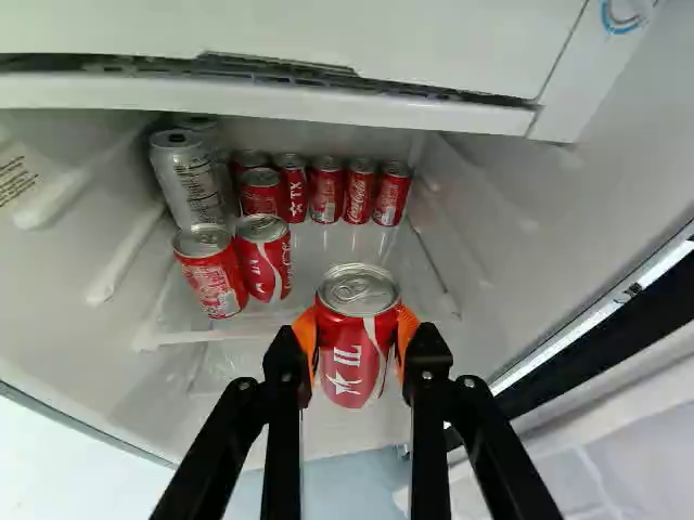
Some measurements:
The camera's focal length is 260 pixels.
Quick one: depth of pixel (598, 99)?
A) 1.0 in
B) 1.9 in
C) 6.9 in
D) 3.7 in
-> C)
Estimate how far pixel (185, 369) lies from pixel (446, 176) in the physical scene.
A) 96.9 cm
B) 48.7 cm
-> B)
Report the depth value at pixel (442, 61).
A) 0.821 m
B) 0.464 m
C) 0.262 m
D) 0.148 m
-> D)
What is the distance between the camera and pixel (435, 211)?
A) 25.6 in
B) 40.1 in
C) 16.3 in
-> C)
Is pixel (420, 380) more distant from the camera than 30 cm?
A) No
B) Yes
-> A)
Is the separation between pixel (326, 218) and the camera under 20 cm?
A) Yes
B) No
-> B)
